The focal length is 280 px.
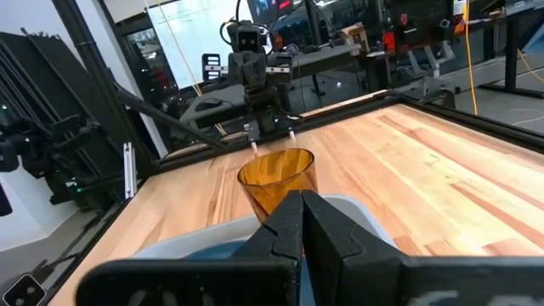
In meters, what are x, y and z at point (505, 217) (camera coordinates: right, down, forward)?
(0.258, 0.072, 0.308)

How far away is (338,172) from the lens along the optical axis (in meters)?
0.51

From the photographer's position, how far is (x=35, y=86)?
7.699 ft

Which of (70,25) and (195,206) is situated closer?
(195,206)

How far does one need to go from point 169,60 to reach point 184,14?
52.1 cm

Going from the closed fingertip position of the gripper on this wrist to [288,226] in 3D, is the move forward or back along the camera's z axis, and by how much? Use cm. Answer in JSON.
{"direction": "back", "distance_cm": 3.6}

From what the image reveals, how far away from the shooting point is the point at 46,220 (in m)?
2.65

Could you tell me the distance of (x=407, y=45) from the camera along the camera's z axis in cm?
217.2

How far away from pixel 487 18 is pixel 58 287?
3.08 m

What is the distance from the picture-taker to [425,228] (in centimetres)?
32.7

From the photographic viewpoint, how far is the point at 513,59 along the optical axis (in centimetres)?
277.3

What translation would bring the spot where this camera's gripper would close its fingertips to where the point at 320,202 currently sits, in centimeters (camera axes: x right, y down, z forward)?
(0.4, -0.2, -1.8)

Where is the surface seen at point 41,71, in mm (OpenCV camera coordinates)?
(-2126, -738, 2465)

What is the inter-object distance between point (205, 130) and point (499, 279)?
3.767ft

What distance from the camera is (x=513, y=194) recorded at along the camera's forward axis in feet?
1.10

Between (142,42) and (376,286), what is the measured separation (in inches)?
156.65

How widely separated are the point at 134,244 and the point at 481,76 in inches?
167.50

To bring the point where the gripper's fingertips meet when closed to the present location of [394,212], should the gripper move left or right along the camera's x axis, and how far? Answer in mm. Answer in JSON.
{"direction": "right", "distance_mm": 147}

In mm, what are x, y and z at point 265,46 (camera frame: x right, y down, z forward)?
(-23, -226, 580)

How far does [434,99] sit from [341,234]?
696 mm

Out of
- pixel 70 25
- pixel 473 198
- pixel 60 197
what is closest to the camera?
pixel 473 198

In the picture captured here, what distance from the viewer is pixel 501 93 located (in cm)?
284.8

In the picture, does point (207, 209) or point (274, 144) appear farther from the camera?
point (274, 144)

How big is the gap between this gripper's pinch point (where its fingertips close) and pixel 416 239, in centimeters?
26.8

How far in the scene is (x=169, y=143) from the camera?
3.66m

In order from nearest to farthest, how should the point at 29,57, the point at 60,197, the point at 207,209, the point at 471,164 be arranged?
the point at 471,164 < the point at 207,209 < the point at 60,197 < the point at 29,57
